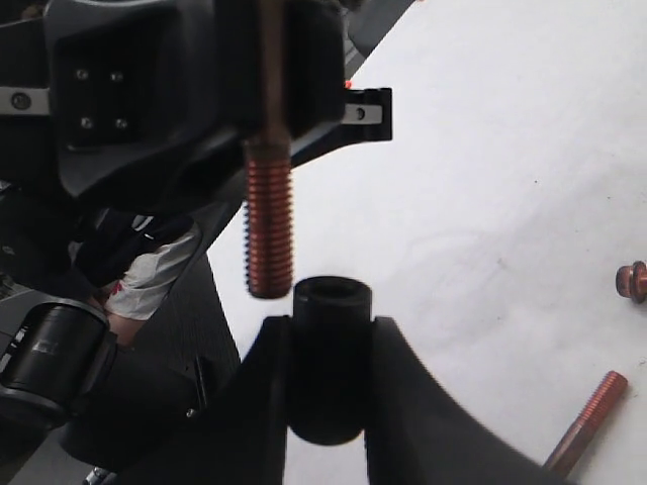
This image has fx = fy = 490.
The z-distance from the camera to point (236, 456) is 6.9 cm.
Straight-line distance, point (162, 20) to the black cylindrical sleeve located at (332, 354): 7.5 cm.
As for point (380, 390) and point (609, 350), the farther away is point (609, 350).
